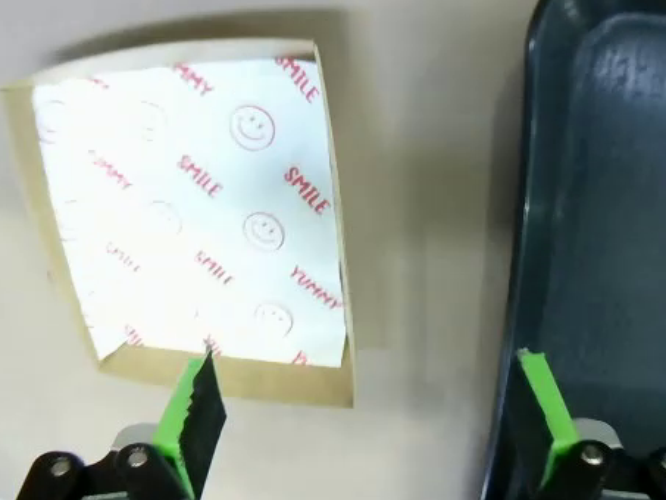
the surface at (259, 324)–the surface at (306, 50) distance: 121 mm.
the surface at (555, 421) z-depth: 100 mm.
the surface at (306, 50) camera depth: 162 mm.
